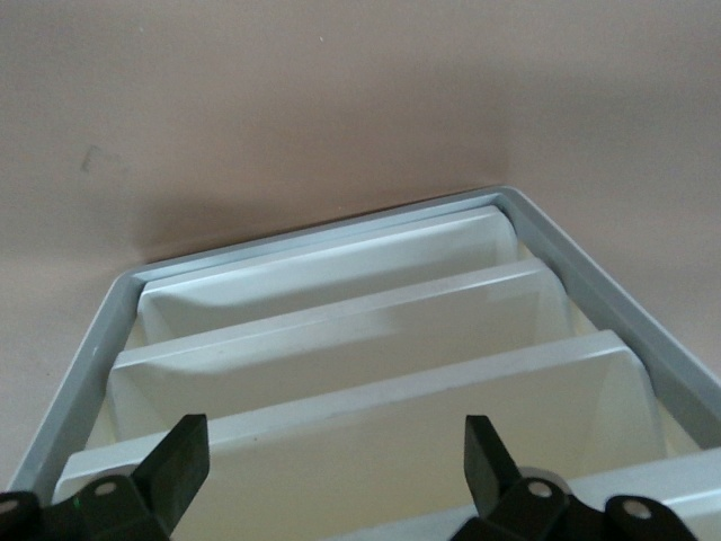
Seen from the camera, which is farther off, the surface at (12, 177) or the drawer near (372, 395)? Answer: The surface at (12, 177) is more distant.
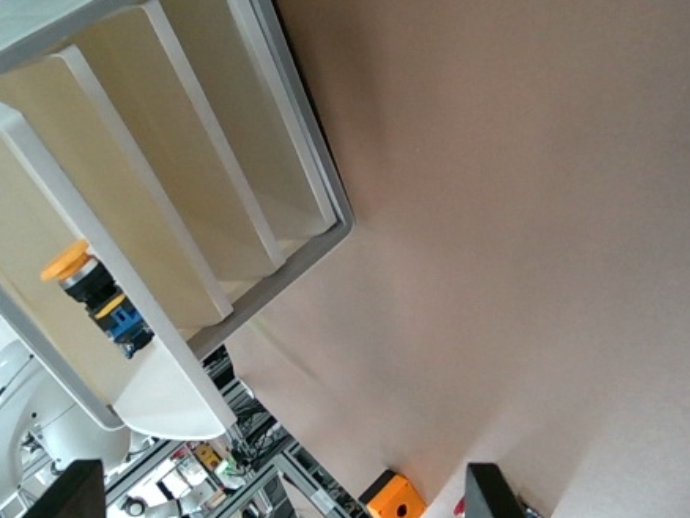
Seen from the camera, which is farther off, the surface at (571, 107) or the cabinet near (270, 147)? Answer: The cabinet near (270, 147) is more distant.
